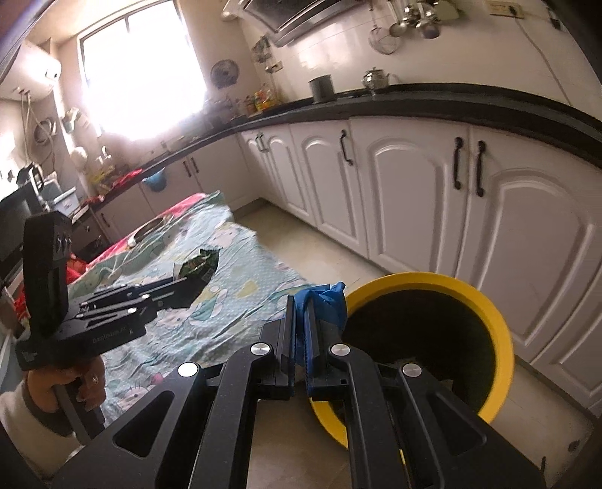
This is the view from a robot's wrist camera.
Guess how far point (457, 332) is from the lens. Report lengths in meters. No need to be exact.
0.3 m
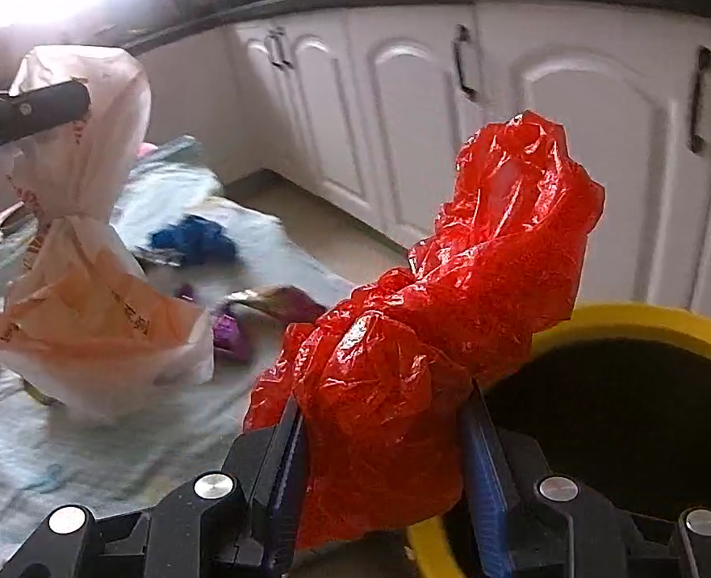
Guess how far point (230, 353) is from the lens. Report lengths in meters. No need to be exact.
0.3 m
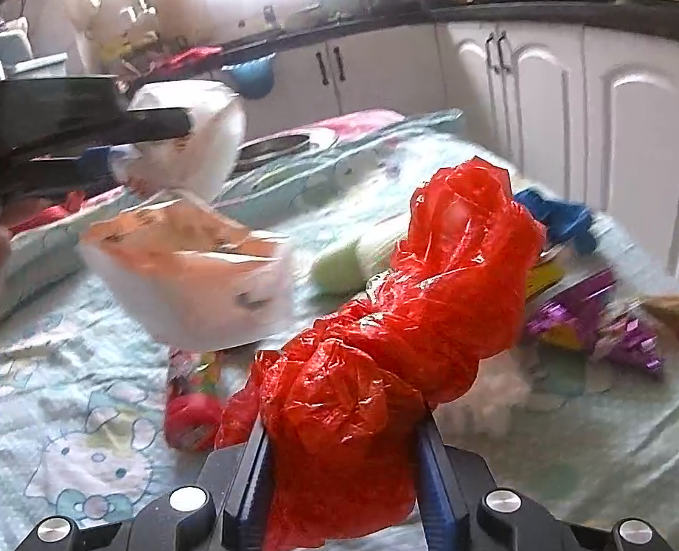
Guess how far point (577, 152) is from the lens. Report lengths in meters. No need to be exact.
1.0 m
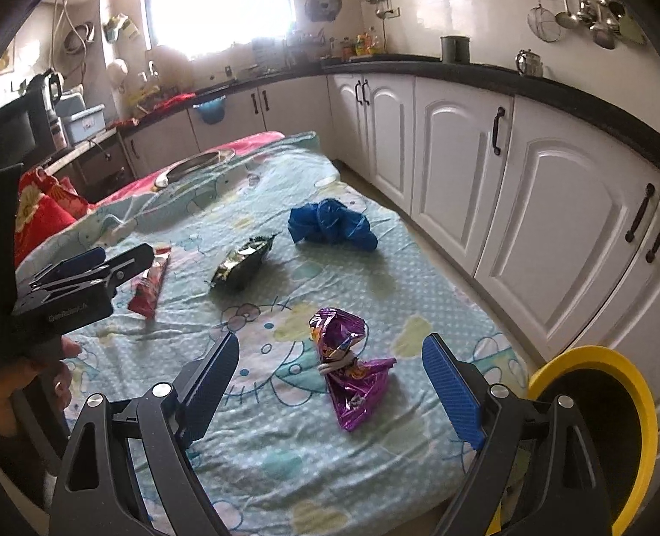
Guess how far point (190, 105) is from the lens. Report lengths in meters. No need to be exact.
1.1 m
